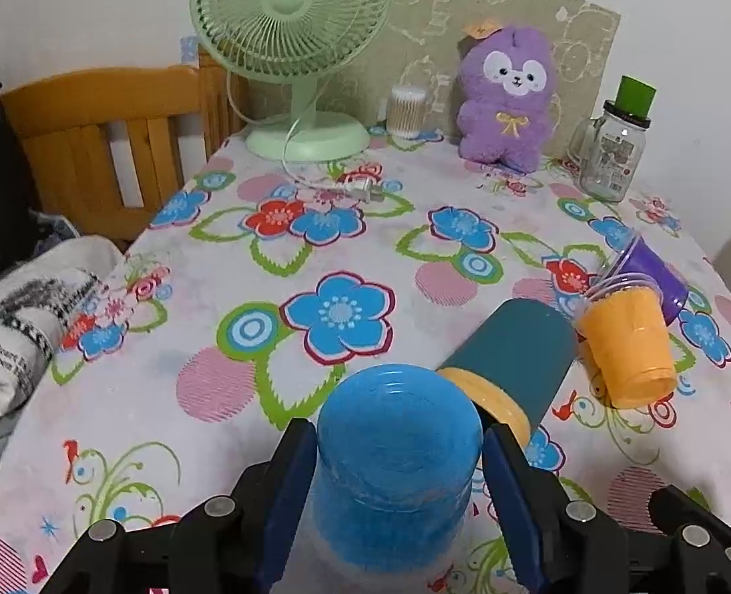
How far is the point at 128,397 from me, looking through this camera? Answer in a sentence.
The point at 128,397 sits about 9.3 inches away.
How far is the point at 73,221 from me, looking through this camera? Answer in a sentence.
The point at 73,221 sits about 29.4 inches away.
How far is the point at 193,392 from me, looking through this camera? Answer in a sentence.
The point at 193,392 sits about 9.7 inches away.
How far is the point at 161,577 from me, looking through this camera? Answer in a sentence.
The point at 161,577 sits about 2.5 inches away.
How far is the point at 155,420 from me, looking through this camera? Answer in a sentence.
The point at 155,420 sits about 8.9 inches away.
